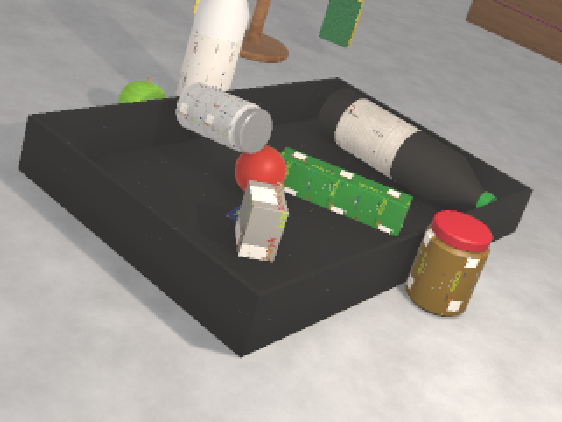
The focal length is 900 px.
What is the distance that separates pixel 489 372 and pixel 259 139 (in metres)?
0.415

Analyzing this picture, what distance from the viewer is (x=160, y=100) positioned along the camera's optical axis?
1.231 m

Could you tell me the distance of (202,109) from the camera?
118.6cm

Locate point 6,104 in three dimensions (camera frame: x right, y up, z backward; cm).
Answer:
(-37.9, 14.9, -126.8)

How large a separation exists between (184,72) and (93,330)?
1.760ft

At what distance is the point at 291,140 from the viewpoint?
55.76 inches

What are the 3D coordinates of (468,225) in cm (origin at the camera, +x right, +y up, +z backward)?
(22.6, -1.7, -107.1)

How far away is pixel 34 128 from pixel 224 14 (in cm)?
33.3

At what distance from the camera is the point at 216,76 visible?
4.314 feet

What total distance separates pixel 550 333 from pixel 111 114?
24.71 inches

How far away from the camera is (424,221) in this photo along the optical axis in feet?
4.245

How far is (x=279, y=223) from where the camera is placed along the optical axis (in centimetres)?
105.9

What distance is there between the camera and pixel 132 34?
5.415ft

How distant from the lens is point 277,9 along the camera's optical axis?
2.063m

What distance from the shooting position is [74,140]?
3.795ft

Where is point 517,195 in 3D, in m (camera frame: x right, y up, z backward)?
(0.344, 0.022, -1.284)

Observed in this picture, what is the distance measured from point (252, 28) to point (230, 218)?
691mm
